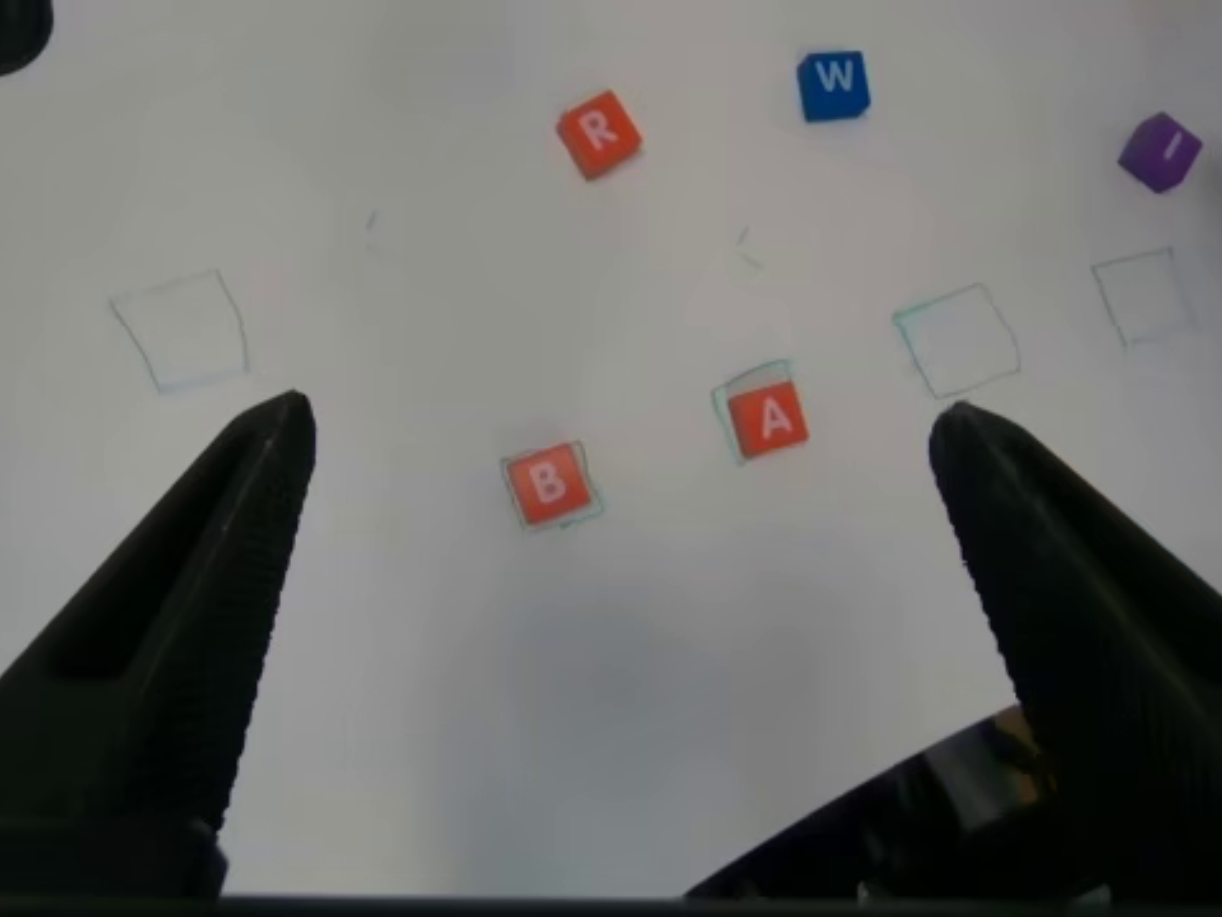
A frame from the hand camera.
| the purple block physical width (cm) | 3.5 |
